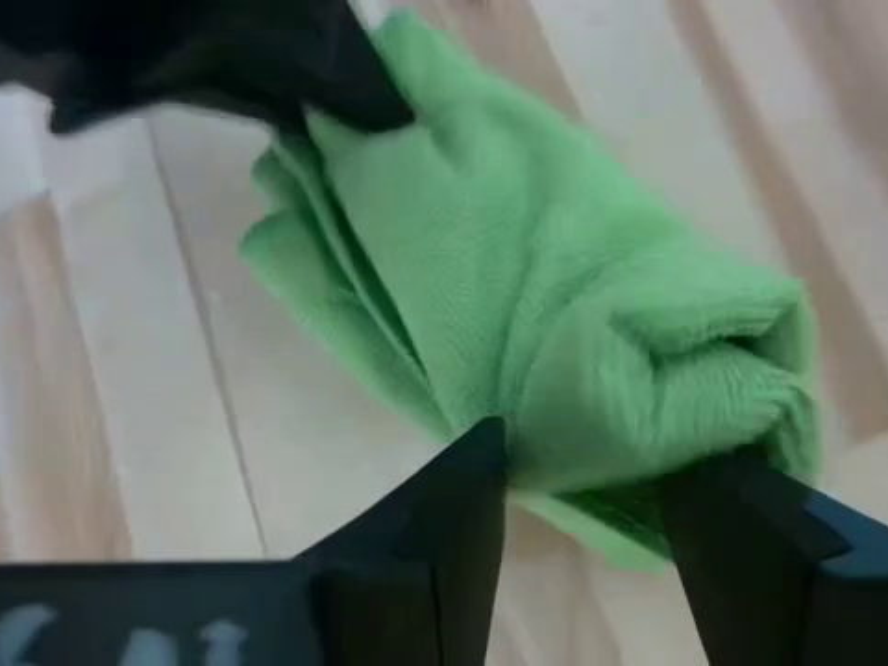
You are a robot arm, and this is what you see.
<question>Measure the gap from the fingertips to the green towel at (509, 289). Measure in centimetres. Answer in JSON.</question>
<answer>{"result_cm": 3.9}</answer>
